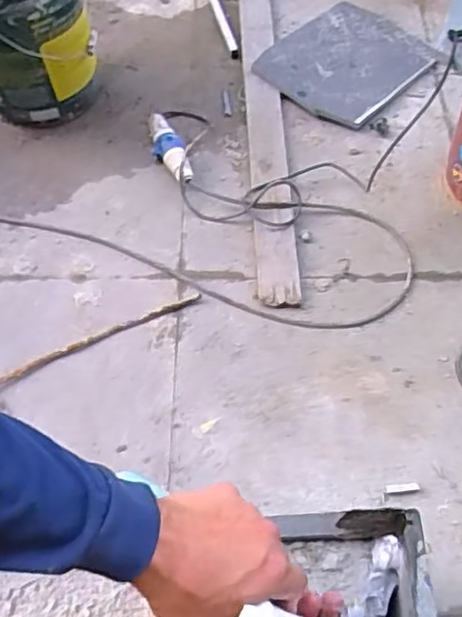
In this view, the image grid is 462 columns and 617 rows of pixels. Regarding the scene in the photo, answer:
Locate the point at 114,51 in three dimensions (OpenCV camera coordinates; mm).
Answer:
(-287, -640, 1587)

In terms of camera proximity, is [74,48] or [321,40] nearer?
[74,48]

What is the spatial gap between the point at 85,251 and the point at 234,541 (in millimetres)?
960

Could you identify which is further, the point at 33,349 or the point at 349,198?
the point at 349,198

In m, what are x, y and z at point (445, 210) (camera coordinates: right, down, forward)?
(0.469, -0.215, 1.314)

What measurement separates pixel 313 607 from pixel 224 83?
1295 millimetres

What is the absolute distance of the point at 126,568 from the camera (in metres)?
0.374

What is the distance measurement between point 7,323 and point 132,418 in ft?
1.048

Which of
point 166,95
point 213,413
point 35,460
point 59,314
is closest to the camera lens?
point 35,460

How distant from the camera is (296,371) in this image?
3.720 ft

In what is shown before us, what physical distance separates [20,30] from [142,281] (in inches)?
20.83

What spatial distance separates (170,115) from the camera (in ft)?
4.847

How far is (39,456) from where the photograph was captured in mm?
365

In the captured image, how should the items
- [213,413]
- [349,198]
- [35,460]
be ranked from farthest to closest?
1. [349,198]
2. [213,413]
3. [35,460]

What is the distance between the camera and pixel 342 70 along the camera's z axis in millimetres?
1498

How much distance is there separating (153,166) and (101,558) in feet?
3.668

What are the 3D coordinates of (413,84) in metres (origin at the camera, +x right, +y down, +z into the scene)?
(0.444, -0.546, 1.470)

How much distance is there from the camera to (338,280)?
1.232 metres

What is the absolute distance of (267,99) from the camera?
1454 millimetres

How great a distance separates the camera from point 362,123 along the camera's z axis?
4.714 ft

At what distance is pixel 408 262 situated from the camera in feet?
4.052

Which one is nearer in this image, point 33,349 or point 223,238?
point 33,349

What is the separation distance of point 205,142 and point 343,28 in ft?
1.646
